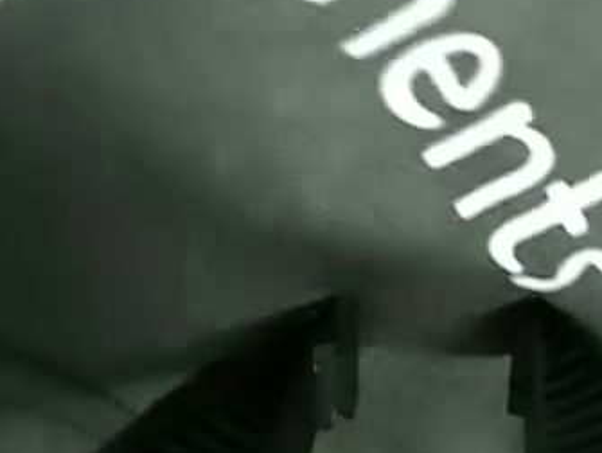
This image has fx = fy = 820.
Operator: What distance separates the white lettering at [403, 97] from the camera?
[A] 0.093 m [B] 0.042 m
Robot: A
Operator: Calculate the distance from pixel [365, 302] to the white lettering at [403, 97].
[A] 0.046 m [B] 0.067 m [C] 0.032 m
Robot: C
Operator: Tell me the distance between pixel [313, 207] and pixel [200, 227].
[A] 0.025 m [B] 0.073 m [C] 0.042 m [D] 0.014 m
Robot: D
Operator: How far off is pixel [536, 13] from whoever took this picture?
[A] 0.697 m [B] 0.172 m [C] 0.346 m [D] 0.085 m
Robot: D
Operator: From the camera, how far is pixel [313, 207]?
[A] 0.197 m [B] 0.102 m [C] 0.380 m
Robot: B
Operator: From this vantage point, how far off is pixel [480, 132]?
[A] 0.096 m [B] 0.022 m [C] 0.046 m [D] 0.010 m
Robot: A
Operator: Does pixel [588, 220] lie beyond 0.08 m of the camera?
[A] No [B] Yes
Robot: B
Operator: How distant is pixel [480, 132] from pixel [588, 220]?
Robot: 0.021 m
